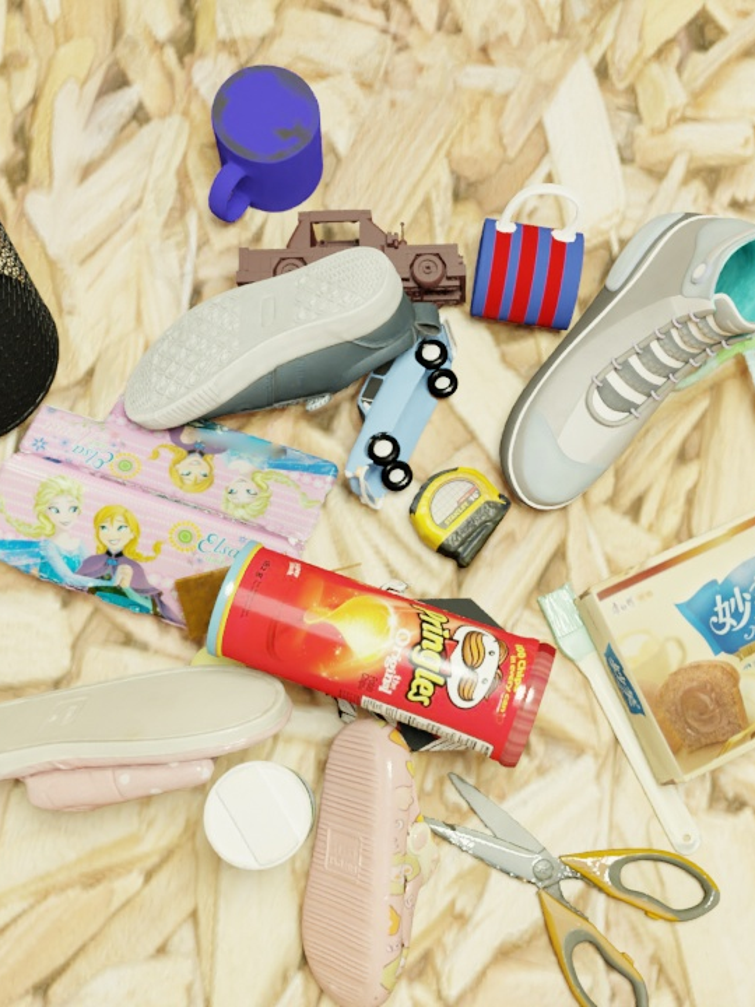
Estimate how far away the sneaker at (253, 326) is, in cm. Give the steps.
Edge pixels: (122, 404), (409, 300)
True size across the line of sight ≈ 22.3 cm
Apparent size = √((409 − 122)² + (404 − 300)²) = 305 px
Focal length ≈ 1280 px
Depth = focal length × true size ÷ apparent size = 1280 × 22.3 ÷ 305 = 93.6 cm
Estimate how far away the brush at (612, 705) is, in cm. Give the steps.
Edge pixels: (550, 591), (689, 854)
True size across the line of sight ≈ 21.9 cm
Apparent size = √((689 − 550)² + (854 − 591)²) = 297 px
Depth = focal length × true size ÷ apparent size = 1280 × 21.9 ÷ 297 = 94.4 cm
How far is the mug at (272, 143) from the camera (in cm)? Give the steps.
Edge pixels: (267, 65), (267, 212)
True size across the line of sight ≈ 11.2 cm
Apparent size = 212 − 65 = 147 px
Depth = focal length × true size ÷ apparent size = 1280 × 11.2 ÷ 147 = 97.5 cm
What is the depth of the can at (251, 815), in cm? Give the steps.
Edge pixels: (202, 816), (314, 815)
True size across the line of sight ≈ 7.5 cm
Apparent size = √((314 − 202)² + (816 − 815)²) = 112 px
Depth = focal length × true size ÷ apparent size = 1280 × 7.5 ÷ 112 = 85.7 cm
